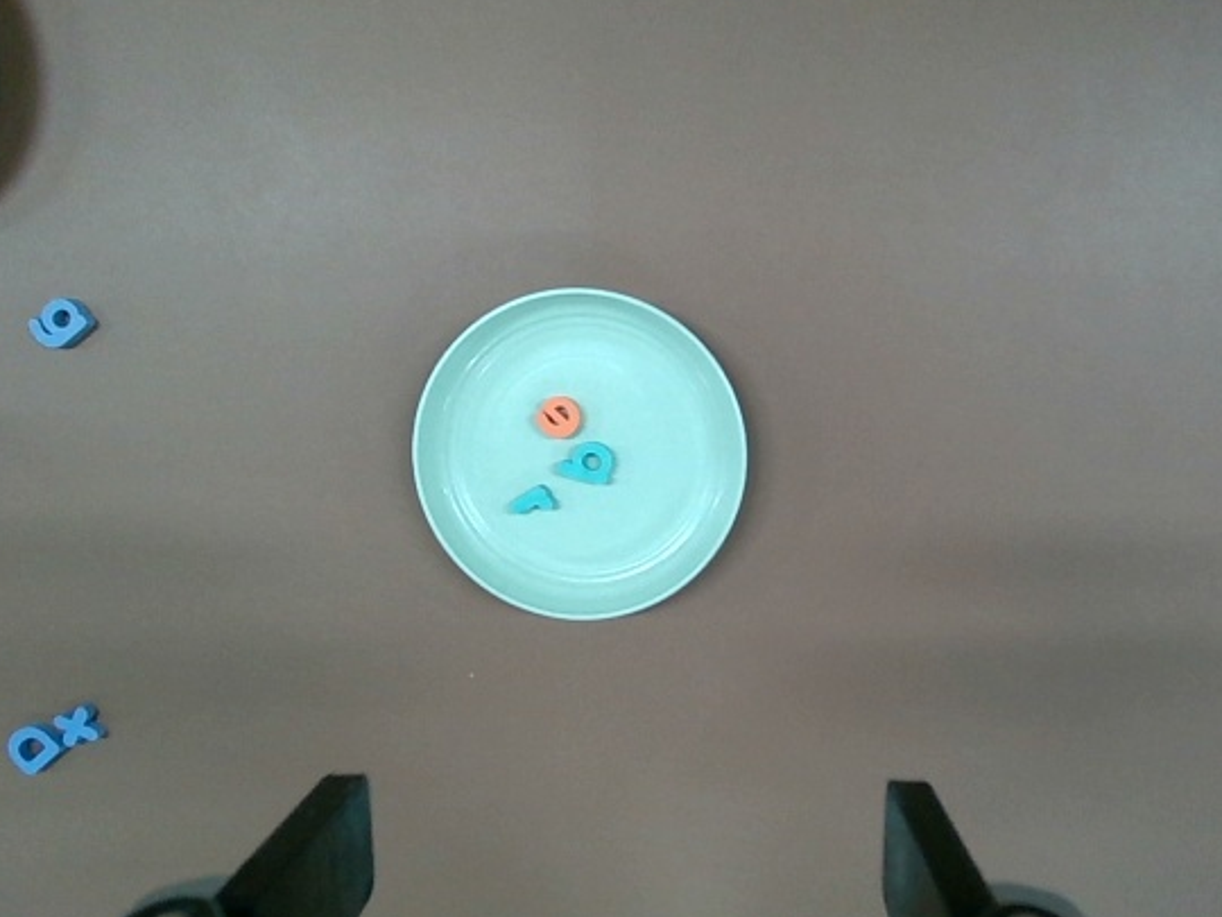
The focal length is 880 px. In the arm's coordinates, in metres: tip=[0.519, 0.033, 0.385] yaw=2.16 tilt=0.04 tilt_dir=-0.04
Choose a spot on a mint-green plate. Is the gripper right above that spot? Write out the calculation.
Mint-green plate: pixel (625, 544)
Spot straight below the gripper: (683, 487)
Gap right in the image ≈ -0.037 m
Gap up in the image ≈ -0.036 m
Image right, in the arm's axes = (cos(yaw), sin(yaw)) = (cos(2.16), sin(2.16)) = (-0.556, 0.831)
Image up, in the arm's axes = (-sin(yaw), cos(yaw)) = (-0.831, -0.556)
Move = gap right * image right + gap up * image up = -0.037 * (-0.556, 0.831) + (-0.036) * (-0.831, -0.556) = (0.050, -0.011) m
Goal = tip + move = (0.519, 0.033) + (0.050, -0.011) = (0.569, 0.022) m
Length of the move = sqrt(0.050^2 + (-0.011)^2) = 0.051 m
Lined up (within 0.02 m)? 0.051 >= 0.02, so no
